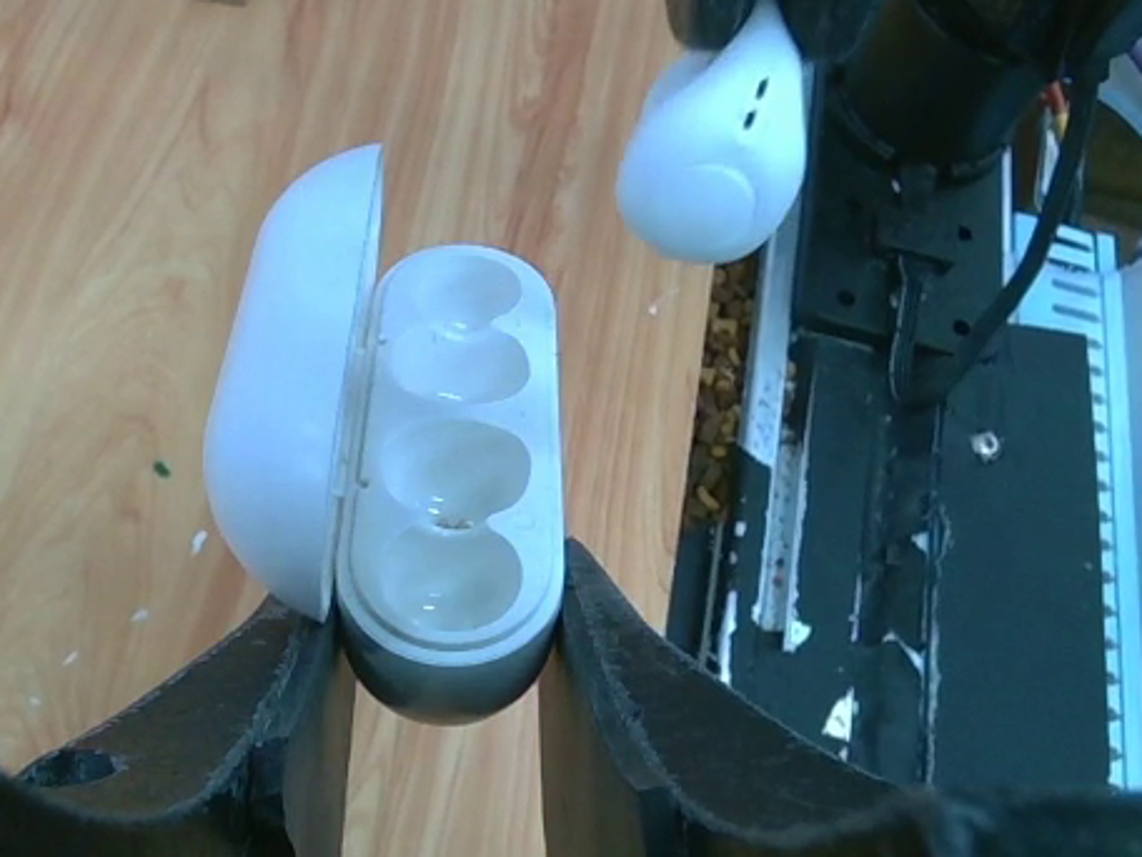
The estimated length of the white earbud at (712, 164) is 0.9 inches.
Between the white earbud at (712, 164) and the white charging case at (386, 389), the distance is 2.0 inches.
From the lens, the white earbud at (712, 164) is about 3.7 inches away.
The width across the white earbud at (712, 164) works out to 0.6 inches.
